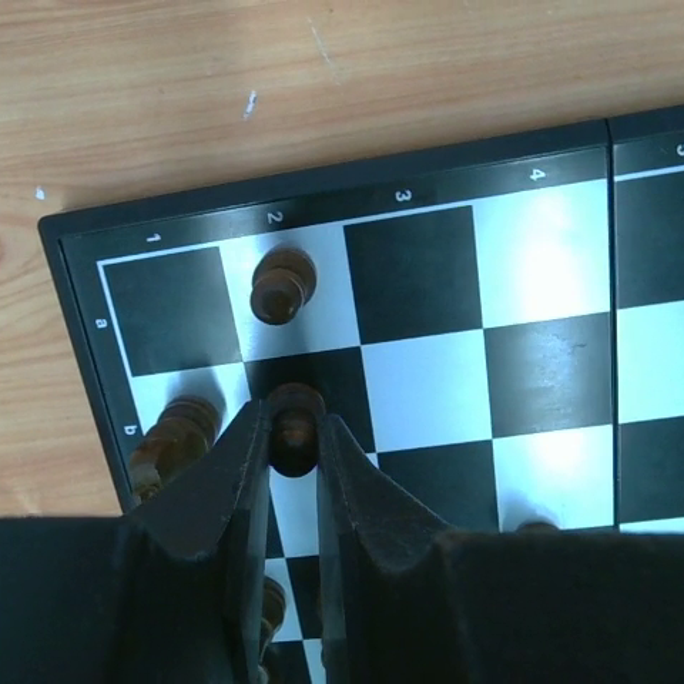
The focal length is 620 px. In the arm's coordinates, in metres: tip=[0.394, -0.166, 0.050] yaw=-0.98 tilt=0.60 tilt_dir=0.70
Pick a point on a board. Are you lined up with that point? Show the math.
Board: at (586, 338)
Going straight down, the gripper lands at: (299, 402)
Gap right in the picture ≈ 0.072 m
Gap up in the picture ≈ 0.020 m
Picture right, in the arm's axes = (cos(yaw), sin(yaw)) = (cos(-0.98), sin(-0.98)) = (0.557, -0.830)
Picture up, in the arm's axes = (-sin(yaw), cos(yaw)) = (0.830, 0.557)
Move = gap right × picture right + gap up × picture up = 0.072 × (0.557, -0.830) + 0.020 × (0.830, 0.557) = (0.057, -0.049) m
Target = tip + move = (0.394, -0.166) + (0.057, -0.049) = (0.451, -0.215) m
Length of the move = √(0.057² + (-0.049)²) = 0.075 m
Lined up (within 0.02 m)? 0.075 ≥ 0.02, so no
